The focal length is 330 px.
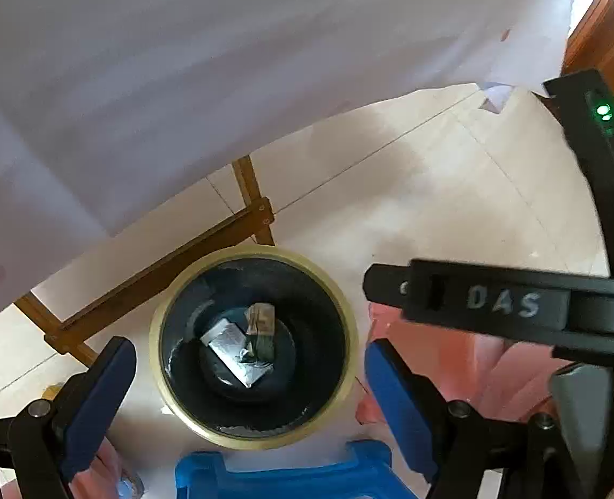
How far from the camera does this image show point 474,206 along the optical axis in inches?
34.46

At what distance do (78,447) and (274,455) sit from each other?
0.597 m

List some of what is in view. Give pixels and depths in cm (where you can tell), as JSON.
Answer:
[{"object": "blue plastic stool", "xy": [288, 490], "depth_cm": 36.8}, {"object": "white tablecloth", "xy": [154, 71]}, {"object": "round bin", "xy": [175, 383]}, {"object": "green-and-tan milk carton", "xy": [261, 332]}]

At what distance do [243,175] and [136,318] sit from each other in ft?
1.147

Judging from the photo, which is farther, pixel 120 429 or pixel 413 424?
pixel 120 429

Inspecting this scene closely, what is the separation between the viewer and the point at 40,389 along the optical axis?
1.615 ft

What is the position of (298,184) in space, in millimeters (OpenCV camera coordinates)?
(-18, -153, 770)

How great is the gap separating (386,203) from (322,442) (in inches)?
22.37

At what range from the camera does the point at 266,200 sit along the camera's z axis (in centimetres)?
57.1

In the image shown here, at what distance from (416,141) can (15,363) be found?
1.206m

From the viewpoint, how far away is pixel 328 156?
818mm

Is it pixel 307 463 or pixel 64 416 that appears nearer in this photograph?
pixel 64 416

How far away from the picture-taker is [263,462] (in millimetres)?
533

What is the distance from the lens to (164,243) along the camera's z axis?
2.330 ft

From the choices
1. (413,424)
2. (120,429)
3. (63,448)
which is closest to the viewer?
(63,448)

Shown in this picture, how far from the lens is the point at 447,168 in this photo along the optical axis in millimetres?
902

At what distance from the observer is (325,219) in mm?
755

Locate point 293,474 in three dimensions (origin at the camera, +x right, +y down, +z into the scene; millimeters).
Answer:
(-7, 325, 401)
